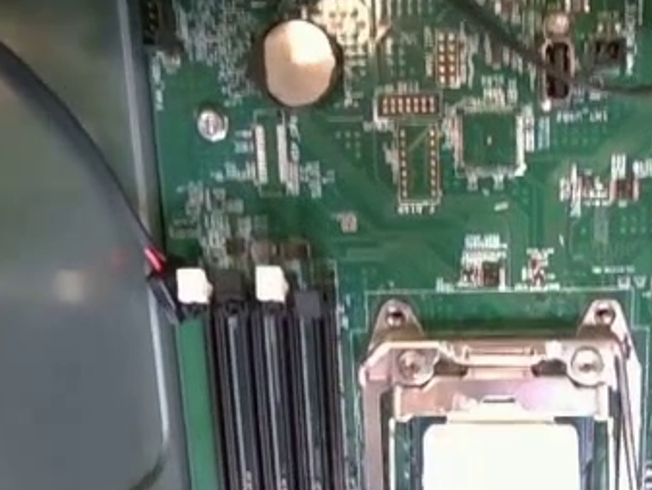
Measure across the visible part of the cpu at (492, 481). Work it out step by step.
Actual size ≈ 4.3 cm
Edge pixels: (422, 481), (581, 481)
Size in the image = 581 − 422 = 159 px
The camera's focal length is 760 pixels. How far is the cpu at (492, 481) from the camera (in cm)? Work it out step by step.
Distance = focal length × actual size ÷ size in the image = 760 × 4.3 ÷ 159 = 20.6 cm
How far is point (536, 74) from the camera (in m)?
0.191
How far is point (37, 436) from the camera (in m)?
0.154
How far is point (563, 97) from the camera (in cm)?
18.6
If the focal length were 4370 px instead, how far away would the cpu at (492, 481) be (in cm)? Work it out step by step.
Distance = focal length × actual size ÷ size in the image = 4370 × 4.3 ÷ 159 = 118.2 cm
